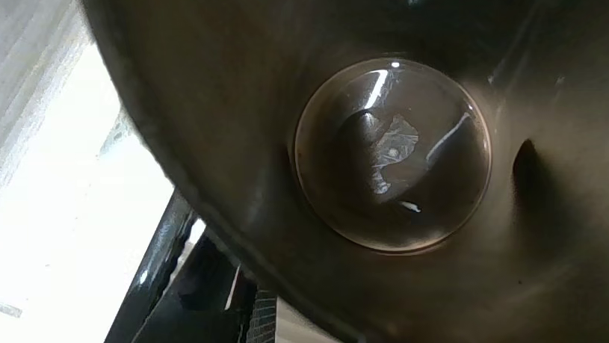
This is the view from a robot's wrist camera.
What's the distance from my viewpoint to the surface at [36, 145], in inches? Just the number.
6.7

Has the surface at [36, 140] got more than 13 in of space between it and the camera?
no

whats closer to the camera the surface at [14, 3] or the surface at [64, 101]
surface at [14, 3]

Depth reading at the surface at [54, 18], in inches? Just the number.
6.2

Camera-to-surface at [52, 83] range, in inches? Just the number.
6.6

